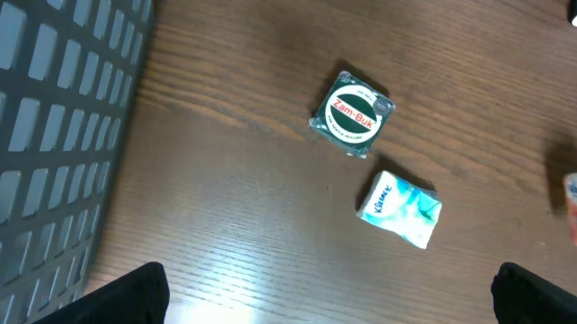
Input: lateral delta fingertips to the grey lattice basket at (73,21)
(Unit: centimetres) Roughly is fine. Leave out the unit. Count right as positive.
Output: -13
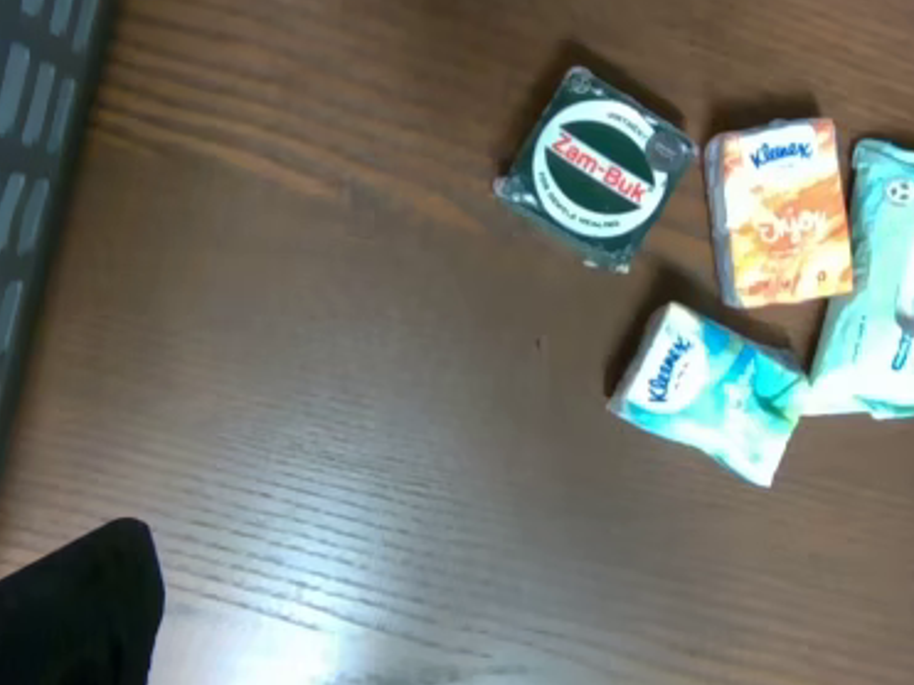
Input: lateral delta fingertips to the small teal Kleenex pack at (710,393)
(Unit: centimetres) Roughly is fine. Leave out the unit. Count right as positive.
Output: +7
